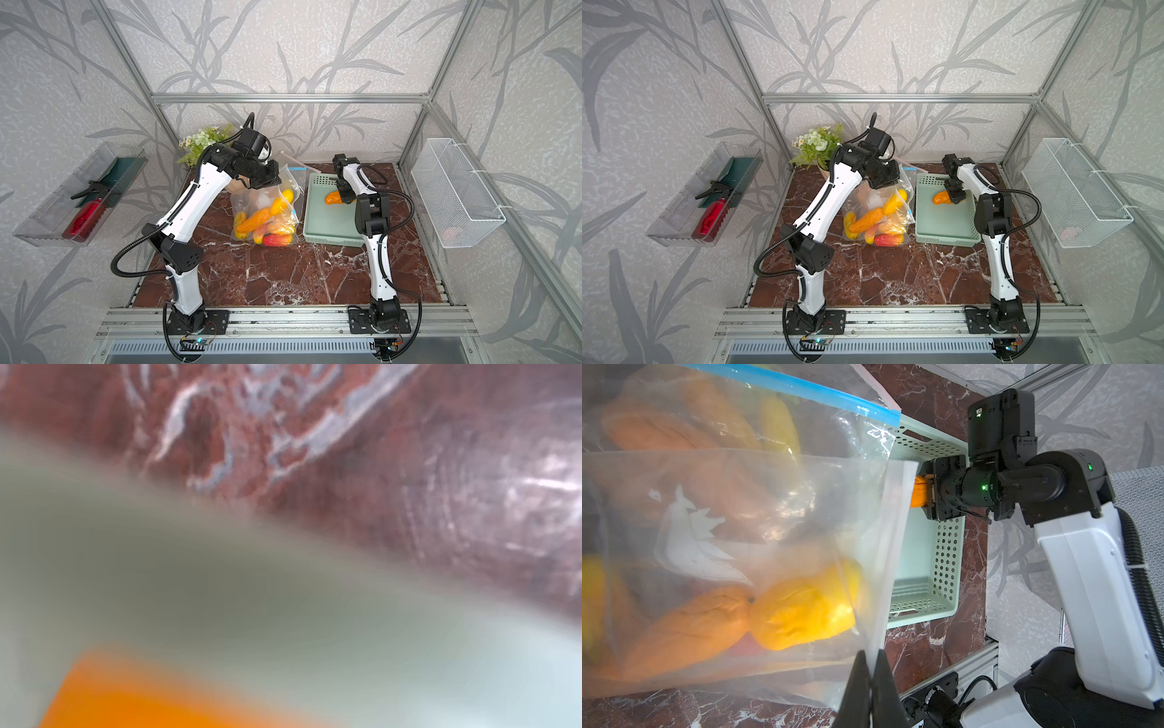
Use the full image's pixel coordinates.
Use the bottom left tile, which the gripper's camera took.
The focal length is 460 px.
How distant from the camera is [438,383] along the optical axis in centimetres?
10.3

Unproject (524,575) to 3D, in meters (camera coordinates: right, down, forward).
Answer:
(0.044, 0.006, 0.113)

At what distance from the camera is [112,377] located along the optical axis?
0.286 feet

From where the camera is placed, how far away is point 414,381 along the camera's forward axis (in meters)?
0.101

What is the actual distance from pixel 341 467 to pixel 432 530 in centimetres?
2.2

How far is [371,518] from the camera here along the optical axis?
104mm

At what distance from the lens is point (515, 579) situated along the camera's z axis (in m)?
0.113

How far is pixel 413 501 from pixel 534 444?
24 mm

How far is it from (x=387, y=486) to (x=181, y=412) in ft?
0.144

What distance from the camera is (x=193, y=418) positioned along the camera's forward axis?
0.303 feet

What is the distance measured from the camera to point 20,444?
84 mm

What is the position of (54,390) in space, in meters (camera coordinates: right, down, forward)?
(-0.047, -0.030, 0.085)

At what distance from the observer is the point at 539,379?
10.7 cm

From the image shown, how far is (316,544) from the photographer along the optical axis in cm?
10.2

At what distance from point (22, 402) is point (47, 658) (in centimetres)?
5.1

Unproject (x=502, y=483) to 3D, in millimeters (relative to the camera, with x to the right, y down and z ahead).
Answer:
(39, -11, 109)
